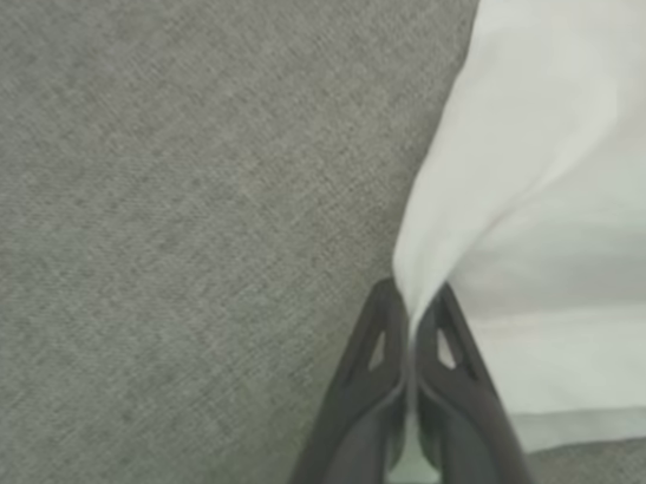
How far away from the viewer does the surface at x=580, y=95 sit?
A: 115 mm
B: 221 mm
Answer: A
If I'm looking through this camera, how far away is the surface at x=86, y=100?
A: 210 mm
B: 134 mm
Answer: B
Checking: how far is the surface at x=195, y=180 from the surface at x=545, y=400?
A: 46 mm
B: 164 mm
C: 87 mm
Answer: C
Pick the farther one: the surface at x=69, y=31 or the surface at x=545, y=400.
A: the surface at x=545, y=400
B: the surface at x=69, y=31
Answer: B
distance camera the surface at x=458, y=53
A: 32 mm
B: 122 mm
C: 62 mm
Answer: B
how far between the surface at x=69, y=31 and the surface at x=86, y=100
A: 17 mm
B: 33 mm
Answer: A
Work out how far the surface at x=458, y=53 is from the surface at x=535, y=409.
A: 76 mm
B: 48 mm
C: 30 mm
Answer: A
